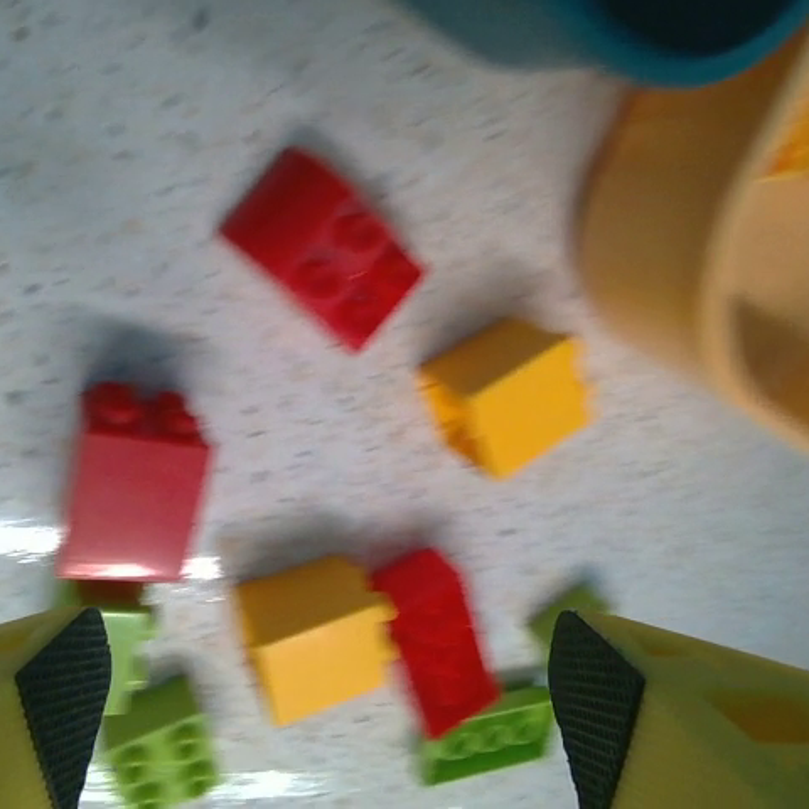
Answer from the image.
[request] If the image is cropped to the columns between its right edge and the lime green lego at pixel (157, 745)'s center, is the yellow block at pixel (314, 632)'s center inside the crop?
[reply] yes
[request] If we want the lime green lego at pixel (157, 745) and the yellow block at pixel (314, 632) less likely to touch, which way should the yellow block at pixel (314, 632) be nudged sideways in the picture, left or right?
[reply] right
